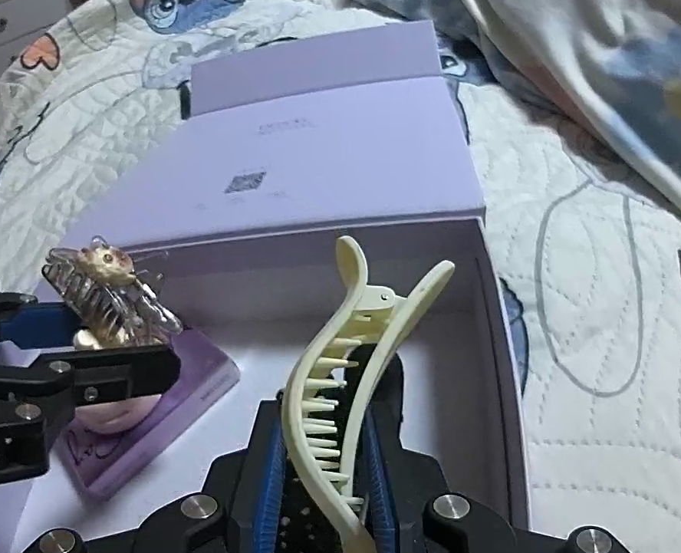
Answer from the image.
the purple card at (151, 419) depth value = 18 cm
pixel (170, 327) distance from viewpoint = 18 cm
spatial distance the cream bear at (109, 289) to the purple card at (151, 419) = 6 cm
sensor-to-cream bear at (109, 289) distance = 16 cm
